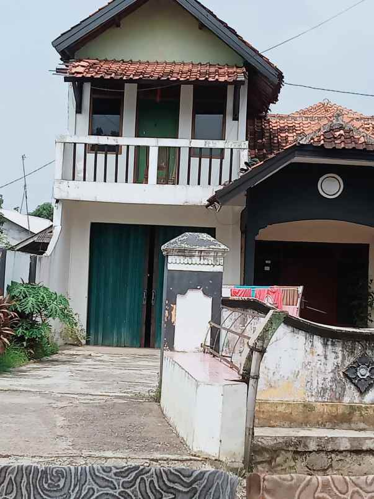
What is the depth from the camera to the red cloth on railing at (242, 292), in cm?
927.3
